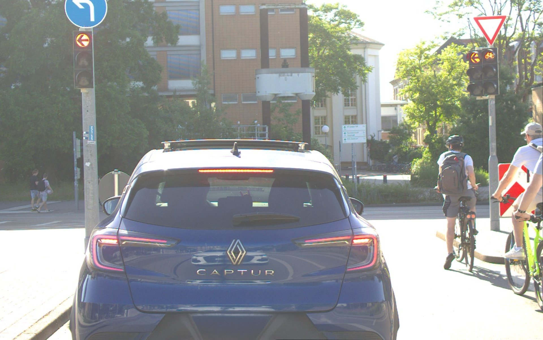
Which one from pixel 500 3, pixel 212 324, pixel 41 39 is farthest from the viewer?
pixel 500 3

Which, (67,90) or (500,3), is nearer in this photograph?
(67,90)

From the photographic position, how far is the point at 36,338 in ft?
24.6

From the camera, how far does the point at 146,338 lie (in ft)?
15.9

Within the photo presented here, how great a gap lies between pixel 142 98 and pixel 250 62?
59.5 feet

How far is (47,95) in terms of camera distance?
51.6 metres

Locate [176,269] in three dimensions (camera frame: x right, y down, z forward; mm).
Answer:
(-469, 514, 4868)

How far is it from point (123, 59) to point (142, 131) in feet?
13.3

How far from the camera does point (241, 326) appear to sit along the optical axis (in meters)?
4.92

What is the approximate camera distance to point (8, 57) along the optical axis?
2026 inches

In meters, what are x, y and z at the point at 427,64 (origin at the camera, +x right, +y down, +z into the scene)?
(12.74, -8.18, 78.22)

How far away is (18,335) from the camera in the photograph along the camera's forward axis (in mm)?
7667

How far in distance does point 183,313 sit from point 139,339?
26cm

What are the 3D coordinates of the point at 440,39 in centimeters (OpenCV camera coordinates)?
(1233, -910, 6986)

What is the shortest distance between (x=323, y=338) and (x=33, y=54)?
47703 mm

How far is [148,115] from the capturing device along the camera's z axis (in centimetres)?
6136

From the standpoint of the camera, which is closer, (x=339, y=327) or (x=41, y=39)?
(x=339, y=327)

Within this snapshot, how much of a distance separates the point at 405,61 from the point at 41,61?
1451 inches

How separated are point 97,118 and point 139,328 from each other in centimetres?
4961

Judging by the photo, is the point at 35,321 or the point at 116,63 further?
the point at 116,63

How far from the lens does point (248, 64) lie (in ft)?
261

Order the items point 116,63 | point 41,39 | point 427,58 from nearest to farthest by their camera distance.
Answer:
point 41,39 < point 116,63 < point 427,58

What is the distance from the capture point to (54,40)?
50.3 m
